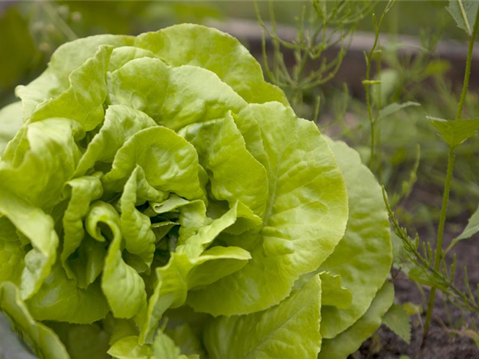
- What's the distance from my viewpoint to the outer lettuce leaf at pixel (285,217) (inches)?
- About 21.9 inches.
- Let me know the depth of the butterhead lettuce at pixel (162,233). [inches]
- About 21.3 inches.
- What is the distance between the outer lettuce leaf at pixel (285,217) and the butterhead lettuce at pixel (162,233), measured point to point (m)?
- About 0.073 meters.
